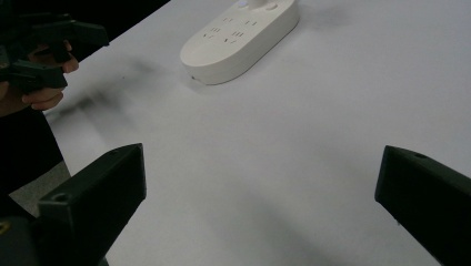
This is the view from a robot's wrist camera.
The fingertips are 8.1 centimeters off the work surface.
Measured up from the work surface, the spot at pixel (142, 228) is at 0.0 centimeters.
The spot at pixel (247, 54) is 2.0 centimeters above the work surface.
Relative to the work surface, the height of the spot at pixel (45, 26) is 11.5 centimeters.
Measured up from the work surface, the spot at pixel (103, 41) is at 7.2 centimeters.
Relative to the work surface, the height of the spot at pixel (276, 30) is 1.7 centimeters.
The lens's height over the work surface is 17.0 centimeters.
